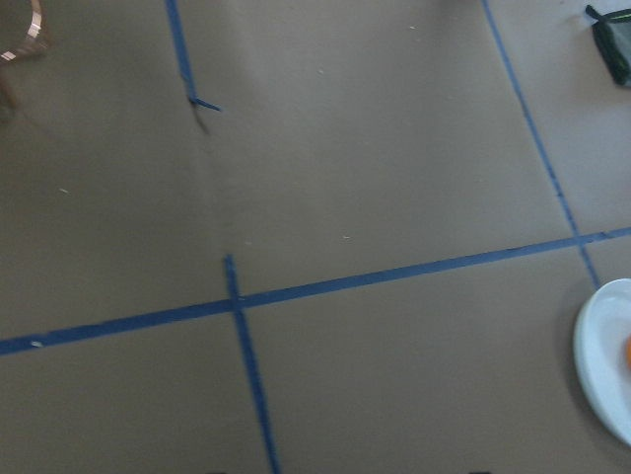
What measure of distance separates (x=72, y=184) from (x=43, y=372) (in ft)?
0.442

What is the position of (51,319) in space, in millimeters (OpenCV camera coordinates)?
(-179, 54, 310)

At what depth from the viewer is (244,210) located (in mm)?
384

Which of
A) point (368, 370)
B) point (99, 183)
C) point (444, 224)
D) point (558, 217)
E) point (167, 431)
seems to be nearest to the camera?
point (167, 431)

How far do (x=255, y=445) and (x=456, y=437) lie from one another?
0.579 ft

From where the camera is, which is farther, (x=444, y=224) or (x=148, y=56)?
(x=444, y=224)

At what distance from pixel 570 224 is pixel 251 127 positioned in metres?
0.378

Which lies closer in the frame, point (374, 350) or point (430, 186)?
point (374, 350)

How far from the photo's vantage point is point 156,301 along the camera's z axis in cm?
33.7

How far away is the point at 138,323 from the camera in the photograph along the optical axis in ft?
1.078

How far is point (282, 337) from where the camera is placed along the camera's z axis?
1.194 feet

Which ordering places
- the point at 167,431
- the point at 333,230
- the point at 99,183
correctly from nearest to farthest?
the point at 167,431 → the point at 99,183 → the point at 333,230

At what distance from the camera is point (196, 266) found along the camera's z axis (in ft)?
1.167

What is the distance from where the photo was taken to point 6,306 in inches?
11.91

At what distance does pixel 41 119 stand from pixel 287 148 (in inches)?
7.69

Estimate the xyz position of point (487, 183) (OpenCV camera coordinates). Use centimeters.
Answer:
(18.6, -6.1, 49.8)

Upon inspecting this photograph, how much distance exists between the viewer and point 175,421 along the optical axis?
31.8cm

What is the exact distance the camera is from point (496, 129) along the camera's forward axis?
52.9 centimetres

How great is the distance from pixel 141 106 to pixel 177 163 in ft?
0.187

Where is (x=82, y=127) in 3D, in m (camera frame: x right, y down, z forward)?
(-0.181, -0.087, 0.355)

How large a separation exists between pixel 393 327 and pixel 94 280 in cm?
24.4

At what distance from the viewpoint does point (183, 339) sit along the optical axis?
337 millimetres

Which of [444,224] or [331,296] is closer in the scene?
[331,296]
